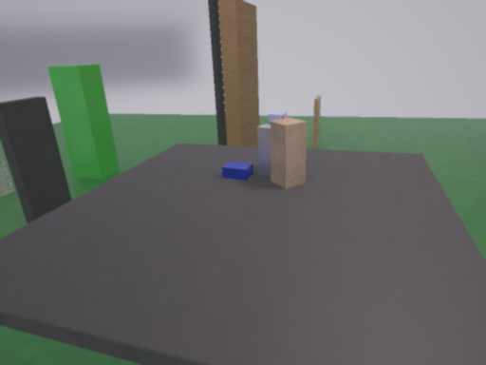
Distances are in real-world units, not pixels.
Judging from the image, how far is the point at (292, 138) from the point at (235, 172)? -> about 18.8 cm
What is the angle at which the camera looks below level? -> about 21°
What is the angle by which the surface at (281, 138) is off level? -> about 90°
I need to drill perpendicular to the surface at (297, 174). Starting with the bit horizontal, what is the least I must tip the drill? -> about 0°
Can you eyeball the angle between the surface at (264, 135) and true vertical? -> about 0°
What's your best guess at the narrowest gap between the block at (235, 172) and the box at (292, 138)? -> about 6.5 cm
